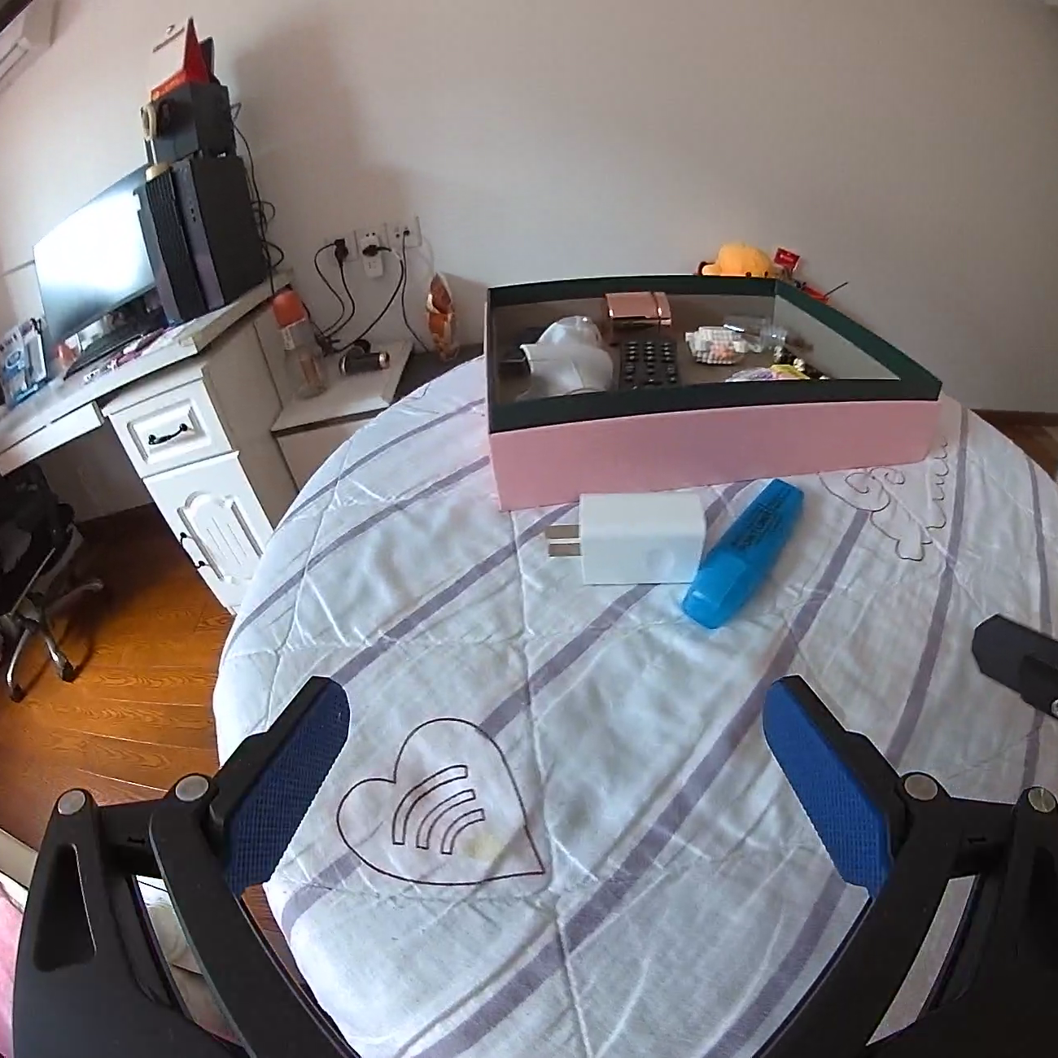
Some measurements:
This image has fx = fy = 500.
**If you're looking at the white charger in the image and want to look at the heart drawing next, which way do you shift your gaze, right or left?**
left

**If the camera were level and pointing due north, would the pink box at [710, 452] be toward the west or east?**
east

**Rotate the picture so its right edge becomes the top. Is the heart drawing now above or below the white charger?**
below

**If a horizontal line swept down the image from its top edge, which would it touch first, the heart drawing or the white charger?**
the white charger

